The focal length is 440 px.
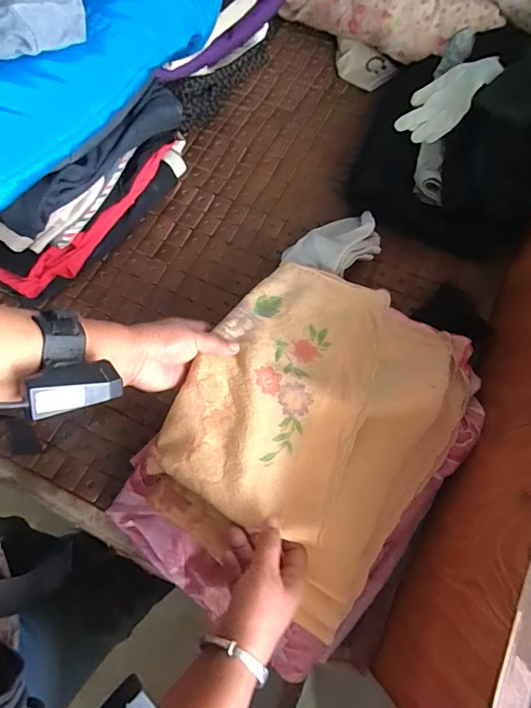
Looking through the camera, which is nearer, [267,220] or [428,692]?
[428,692]

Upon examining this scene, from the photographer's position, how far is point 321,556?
1.409 feet

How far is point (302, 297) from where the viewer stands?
56.0 centimetres

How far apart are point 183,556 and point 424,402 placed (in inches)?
12.34

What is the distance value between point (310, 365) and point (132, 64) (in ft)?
1.28

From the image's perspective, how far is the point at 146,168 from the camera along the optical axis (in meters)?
0.65

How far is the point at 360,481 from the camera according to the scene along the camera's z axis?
18.52 inches

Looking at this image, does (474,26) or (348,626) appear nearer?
(348,626)

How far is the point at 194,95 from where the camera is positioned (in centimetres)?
70.4

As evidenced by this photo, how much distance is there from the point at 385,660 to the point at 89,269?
0.64 metres

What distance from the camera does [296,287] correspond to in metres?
0.57

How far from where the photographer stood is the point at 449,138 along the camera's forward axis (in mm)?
661

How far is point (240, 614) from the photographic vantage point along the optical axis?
33.6 centimetres

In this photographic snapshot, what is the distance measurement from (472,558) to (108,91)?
0.59 meters

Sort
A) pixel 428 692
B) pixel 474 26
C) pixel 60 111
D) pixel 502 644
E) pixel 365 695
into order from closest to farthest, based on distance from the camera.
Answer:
pixel 502 644 → pixel 428 692 → pixel 60 111 → pixel 365 695 → pixel 474 26

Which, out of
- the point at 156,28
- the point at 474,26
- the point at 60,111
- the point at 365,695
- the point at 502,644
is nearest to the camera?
the point at 502,644

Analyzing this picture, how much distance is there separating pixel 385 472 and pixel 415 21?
2.301ft

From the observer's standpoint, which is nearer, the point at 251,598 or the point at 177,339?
the point at 251,598

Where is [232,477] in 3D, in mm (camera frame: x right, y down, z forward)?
(-32, 121, 432)

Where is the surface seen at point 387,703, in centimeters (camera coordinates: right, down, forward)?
(14.5, 41.5, 52.2)

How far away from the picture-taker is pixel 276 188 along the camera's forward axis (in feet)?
2.33

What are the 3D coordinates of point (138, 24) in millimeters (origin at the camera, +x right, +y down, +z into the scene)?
(-142, -367, 490)

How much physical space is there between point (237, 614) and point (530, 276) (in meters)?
0.55
